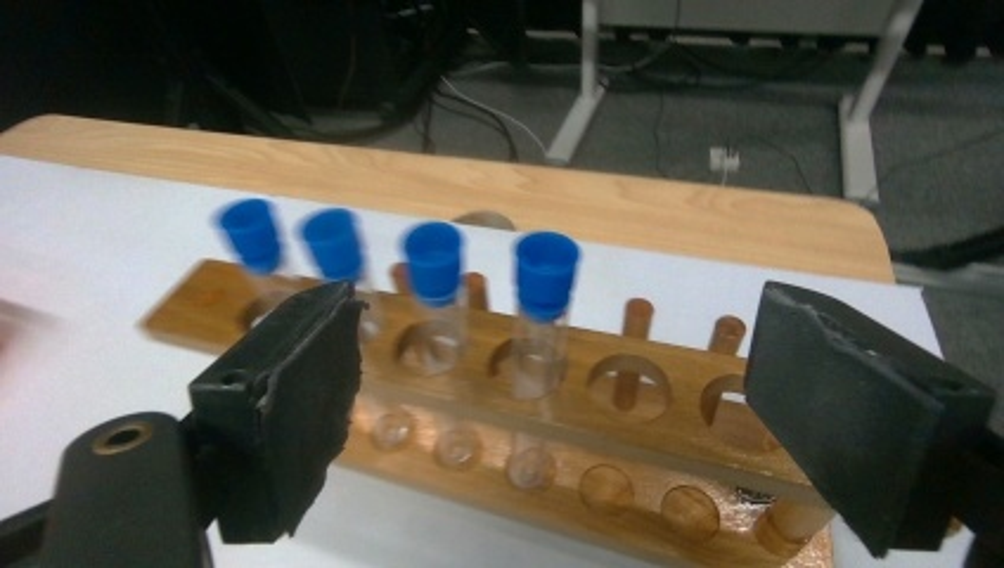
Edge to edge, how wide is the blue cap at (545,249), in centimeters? It's about 1.3 cm across.
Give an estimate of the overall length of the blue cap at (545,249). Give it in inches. It comes to about 0.9 in.
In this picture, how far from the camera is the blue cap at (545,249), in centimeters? It's roughly 12.8 cm from the lens.
